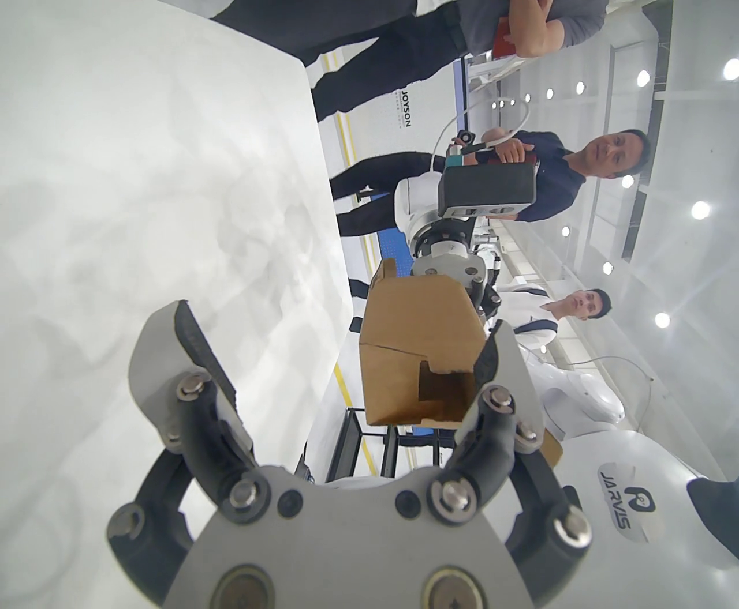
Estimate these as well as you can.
Tell me the distance from the viewpoint to pixel (x=281, y=188). Pixel (x=281, y=188) sits 17.1 inches from the camera.
What's the z-distance of pixel (x=443, y=286) from the camera? In this image, the depth of pixel (x=443, y=286) is roughly 9.0 inches.
depth from camera for pixel (x=628, y=195) Pixel (x=628, y=195) has a depth from the camera of 137.7 inches.
How far is pixel (x=213, y=176) from me, looking through this camera? The camera sees pixel (x=213, y=176) at a depth of 11.6 inches.
So which is further, pixel (x=383, y=57) or pixel (x=318, y=369)? Of pixel (x=383, y=57) and pixel (x=318, y=369), the one with the larger depth is pixel (x=383, y=57).
Measure the straight-line distance from pixel (x=281, y=188) to pixel (x=443, y=286). A straight line from pixel (x=281, y=188) to pixel (x=443, y=286) would be 12.9 inches long.
